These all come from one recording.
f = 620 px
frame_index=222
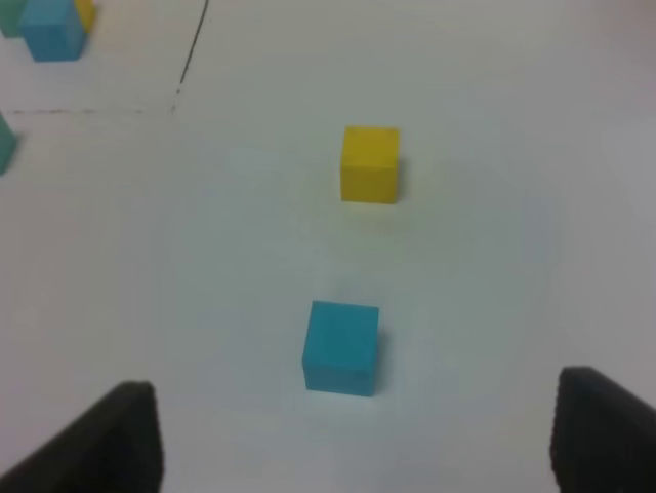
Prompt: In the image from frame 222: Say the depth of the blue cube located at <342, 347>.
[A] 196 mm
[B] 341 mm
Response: B

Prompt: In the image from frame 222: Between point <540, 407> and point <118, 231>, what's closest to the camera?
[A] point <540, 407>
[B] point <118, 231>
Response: A

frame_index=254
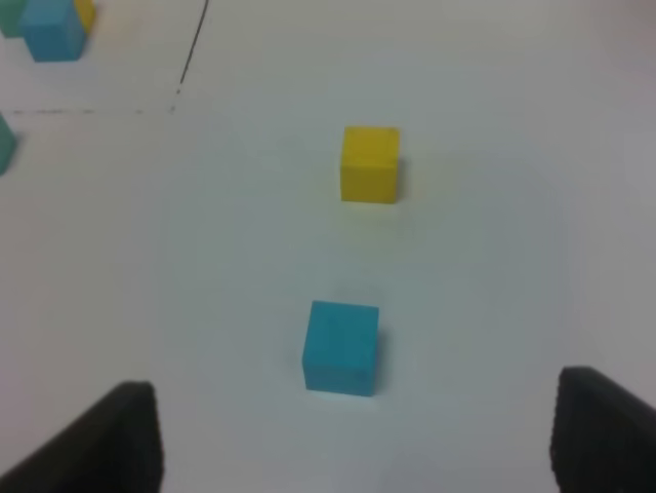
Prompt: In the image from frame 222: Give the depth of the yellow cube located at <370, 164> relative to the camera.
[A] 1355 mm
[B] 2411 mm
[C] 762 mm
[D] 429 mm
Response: D

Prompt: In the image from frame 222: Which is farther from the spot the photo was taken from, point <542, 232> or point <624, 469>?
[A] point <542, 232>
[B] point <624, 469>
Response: A

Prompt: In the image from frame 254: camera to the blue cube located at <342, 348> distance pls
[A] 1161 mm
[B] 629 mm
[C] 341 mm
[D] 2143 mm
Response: C

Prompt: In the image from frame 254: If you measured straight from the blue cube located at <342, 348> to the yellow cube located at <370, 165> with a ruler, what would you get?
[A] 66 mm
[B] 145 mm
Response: B

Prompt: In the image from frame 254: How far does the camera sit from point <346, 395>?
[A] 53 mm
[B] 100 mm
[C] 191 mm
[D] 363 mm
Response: D

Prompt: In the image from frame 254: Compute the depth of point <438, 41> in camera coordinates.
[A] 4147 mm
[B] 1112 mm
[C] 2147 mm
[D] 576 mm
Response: D

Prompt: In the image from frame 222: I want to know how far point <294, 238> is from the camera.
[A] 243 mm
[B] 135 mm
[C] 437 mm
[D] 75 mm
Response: C

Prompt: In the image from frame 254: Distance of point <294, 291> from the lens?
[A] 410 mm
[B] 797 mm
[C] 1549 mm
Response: A

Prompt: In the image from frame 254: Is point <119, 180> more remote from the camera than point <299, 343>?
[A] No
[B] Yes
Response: B

